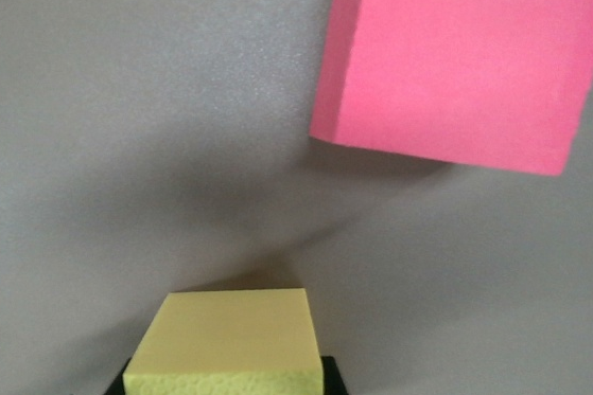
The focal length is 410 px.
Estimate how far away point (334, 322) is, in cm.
18.7
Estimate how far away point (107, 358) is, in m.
0.192
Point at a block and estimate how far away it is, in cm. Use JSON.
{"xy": [224, 376], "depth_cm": 12.5}
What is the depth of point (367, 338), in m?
0.188
